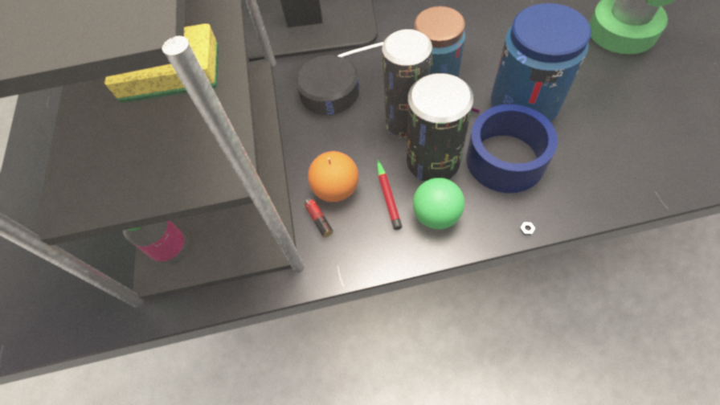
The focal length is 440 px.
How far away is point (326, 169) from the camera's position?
1.628 ft

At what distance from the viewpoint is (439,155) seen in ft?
1.59

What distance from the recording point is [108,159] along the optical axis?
0.39 metres

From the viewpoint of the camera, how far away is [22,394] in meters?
1.07

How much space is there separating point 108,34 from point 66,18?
0.03 meters

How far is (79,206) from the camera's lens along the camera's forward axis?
1.203 feet

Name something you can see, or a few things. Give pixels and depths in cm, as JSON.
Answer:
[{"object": "can", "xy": [437, 125], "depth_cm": 44.0}, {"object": "pen", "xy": [389, 198], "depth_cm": 52.1}, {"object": "battery", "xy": [318, 218], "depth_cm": 51.2}]

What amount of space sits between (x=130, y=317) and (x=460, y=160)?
16.23 inches

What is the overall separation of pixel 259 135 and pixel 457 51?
27.3 centimetres

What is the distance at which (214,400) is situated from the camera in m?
1.03

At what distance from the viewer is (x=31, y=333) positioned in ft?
1.60

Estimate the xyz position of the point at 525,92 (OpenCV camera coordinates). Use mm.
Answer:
(193, -128, 512)

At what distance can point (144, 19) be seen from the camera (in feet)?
0.78

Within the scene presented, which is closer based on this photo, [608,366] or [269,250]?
[269,250]

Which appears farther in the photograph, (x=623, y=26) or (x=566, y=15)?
(x=623, y=26)

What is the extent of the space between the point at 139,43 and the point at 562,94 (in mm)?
459

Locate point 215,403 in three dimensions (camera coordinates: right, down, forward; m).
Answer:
(-0.336, 0.469, 1.027)
